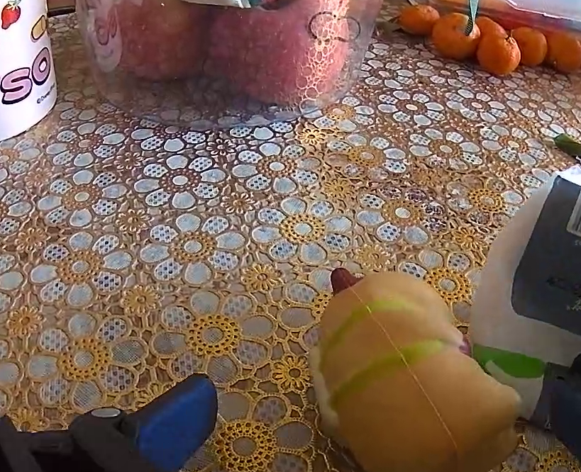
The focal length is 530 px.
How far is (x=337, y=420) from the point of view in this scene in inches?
5.57

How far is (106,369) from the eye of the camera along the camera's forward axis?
18.0 cm

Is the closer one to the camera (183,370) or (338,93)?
(183,370)

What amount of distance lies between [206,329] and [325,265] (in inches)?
2.31

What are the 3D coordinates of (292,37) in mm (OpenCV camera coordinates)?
(-2, -107, 275)

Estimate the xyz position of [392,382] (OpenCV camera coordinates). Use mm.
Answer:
(26, 38, 131)

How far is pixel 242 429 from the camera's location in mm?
167

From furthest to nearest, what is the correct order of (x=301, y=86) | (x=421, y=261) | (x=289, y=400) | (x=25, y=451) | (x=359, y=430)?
(x=301, y=86)
(x=421, y=261)
(x=289, y=400)
(x=359, y=430)
(x=25, y=451)

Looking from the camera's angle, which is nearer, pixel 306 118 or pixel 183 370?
pixel 183 370

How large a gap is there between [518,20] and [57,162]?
0.361 meters

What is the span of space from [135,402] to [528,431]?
0.453ft

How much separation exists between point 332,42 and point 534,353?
206mm

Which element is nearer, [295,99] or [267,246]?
[267,246]

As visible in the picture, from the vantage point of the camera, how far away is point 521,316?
0.531ft

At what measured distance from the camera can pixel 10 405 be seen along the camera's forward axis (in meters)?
0.165

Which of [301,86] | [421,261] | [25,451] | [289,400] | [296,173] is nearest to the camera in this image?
[25,451]

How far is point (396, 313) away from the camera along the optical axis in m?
0.147

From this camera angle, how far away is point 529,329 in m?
0.161

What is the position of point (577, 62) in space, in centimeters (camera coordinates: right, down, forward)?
(24.1, -15.4, 39.2)

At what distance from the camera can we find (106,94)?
1.009ft

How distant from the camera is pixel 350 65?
12.46 inches

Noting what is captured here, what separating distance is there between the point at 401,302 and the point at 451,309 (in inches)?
2.60

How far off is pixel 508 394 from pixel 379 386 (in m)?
0.034
